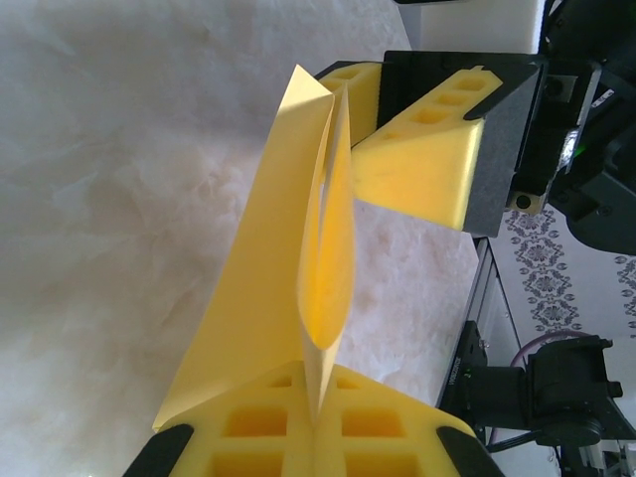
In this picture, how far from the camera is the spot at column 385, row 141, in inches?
about 4 inches
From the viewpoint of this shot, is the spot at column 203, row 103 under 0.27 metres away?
yes
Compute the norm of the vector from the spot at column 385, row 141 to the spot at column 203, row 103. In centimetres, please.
about 13 centimetres
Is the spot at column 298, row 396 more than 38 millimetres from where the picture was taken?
yes
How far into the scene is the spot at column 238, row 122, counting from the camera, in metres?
about 0.23 metres
